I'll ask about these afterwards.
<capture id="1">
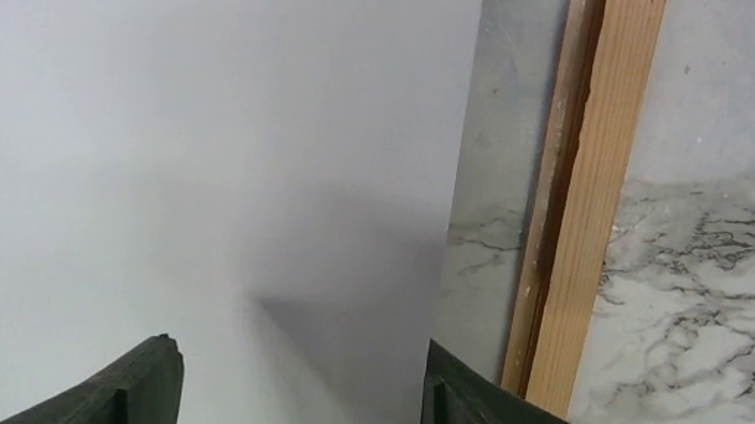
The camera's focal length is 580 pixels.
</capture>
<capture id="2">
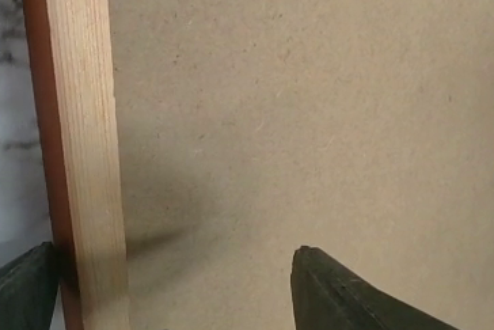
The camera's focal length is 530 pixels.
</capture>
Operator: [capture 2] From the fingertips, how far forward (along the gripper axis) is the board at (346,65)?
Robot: ~7.1 centimetres
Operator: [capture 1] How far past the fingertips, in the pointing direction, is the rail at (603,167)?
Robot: ~4.7 centimetres
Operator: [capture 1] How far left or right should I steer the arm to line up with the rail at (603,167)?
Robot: Right: 8.9 centimetres
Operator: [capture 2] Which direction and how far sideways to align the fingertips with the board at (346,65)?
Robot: Right: 5.7 centimetres
